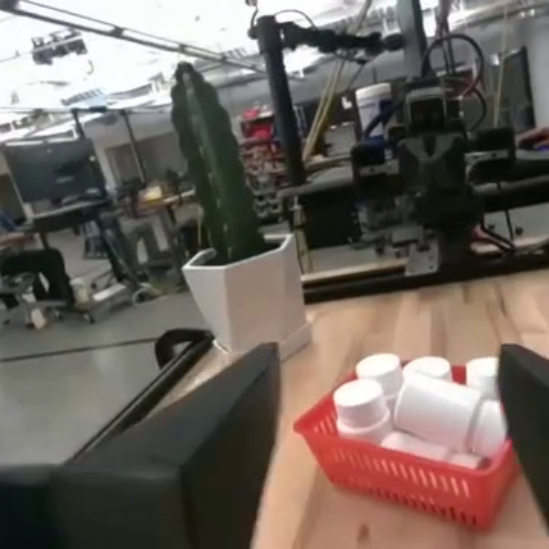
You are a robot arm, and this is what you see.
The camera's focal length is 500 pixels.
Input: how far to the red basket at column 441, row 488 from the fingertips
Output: Roughly 23.7 centimeters.
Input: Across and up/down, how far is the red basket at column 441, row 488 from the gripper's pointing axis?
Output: 5.0 centimeters to the right and 17.5 centimeters down.
